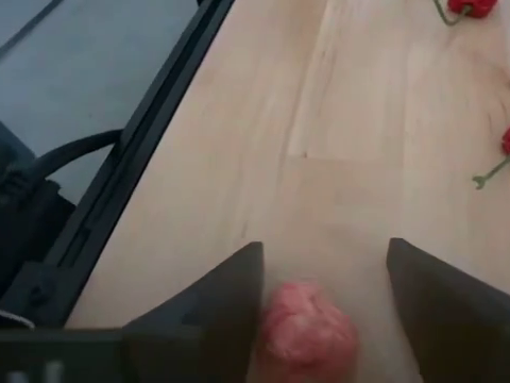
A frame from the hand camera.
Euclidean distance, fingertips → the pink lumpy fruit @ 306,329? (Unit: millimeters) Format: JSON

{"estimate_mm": 33}

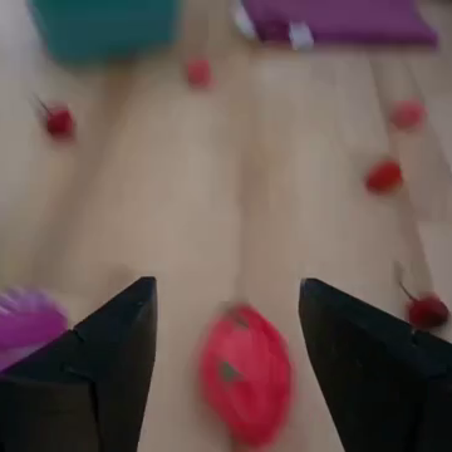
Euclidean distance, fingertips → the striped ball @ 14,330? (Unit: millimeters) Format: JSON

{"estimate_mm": 132}

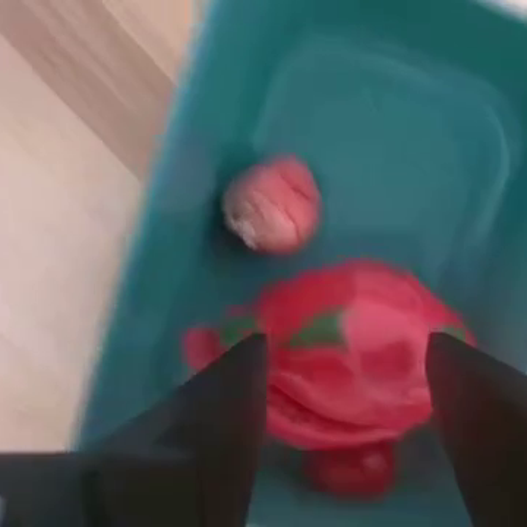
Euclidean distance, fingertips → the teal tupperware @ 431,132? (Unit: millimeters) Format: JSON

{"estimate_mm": 80}

